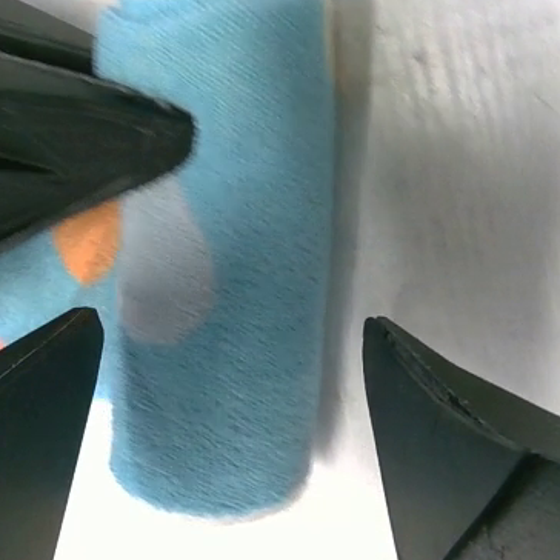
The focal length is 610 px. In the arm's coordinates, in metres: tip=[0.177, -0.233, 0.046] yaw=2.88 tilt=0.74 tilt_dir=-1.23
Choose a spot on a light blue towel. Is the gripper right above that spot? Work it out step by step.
Light blue towel: at (230, 237)
Spot straight below the gripper: (234, 323)
Offset right in the picture ≈ -0.002 m
Offset up in the picture ≈ 0.021 m
Picture right, in the arm's axes = (cos(yaw), sin(yaw)) = (cos(2.88), sin(2.88)) = (-0.966, 0.259)
Picture up, in the arm's axes = (-sin(yaw), cos(yaw)) = (-0.259, -0.966)
Move = offset right × picture right + offset up × picture up = -0.002 × (-0.966, 0.259) + 0.021 × (-0.259, -0.966) = (-0.004, -0.021) m
Goal = tip + move = (0.177, -0.233) + (-0.004, -0.021) = (0.173, -0.254) m
Length of the move = √((-0.004)² + (-0.021)²) = 0.021 m
Lined up (within 0.02 m)? 0.021 ≥ 0.02, so no
